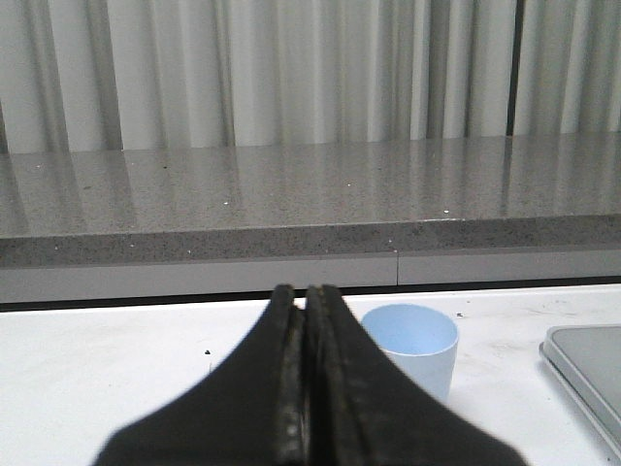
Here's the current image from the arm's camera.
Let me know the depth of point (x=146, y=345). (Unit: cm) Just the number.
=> 50.9
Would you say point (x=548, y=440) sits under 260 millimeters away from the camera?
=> no
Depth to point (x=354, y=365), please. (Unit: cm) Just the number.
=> 8.2
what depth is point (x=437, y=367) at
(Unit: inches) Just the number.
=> 13.5
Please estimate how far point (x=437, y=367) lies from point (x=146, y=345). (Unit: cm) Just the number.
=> 31.5
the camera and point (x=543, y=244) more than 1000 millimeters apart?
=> no
